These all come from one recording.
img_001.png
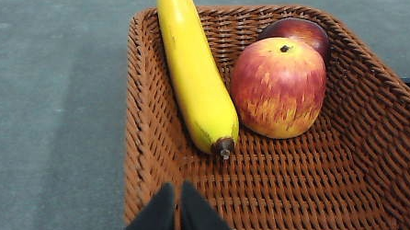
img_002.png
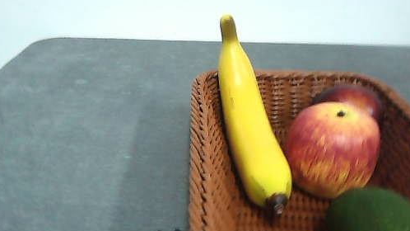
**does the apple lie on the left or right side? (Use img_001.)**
Right

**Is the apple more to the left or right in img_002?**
Right

